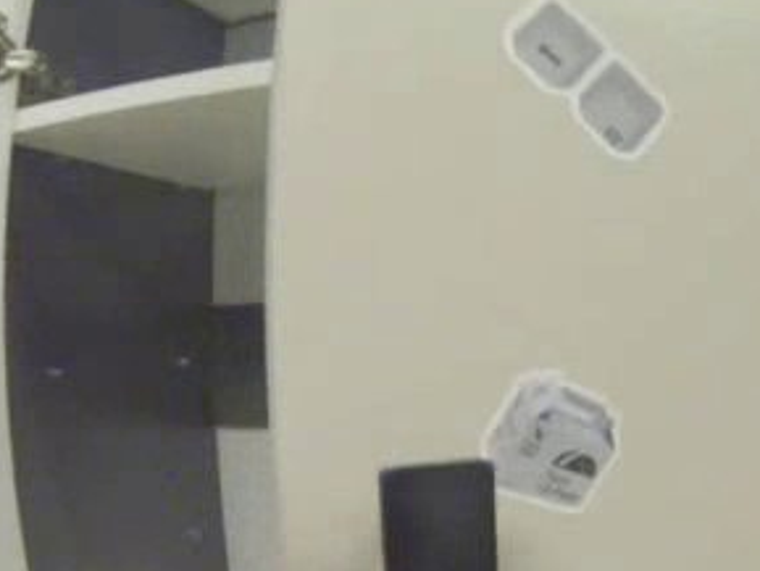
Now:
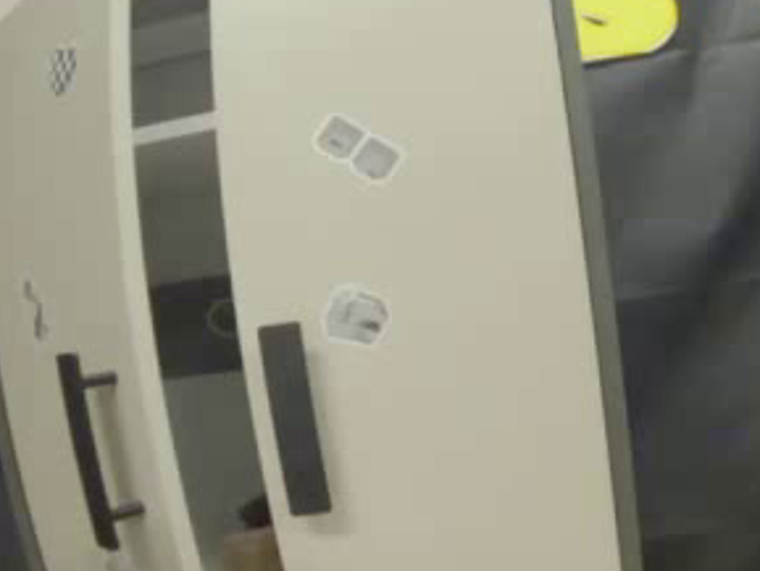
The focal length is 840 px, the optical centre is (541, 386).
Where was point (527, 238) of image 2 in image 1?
out of view
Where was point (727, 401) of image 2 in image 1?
out of view
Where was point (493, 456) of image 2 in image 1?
out of view
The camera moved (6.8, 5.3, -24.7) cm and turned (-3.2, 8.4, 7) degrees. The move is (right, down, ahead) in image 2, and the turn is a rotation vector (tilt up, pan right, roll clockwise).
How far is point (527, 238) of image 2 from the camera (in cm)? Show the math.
In image 1: out of view, so can't triangulate
Depth by eye ≈ 58.9 cm
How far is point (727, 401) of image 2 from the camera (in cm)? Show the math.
In image 1: out of view, so can't triangulate
Depth by eye ≈ 116.6 cm
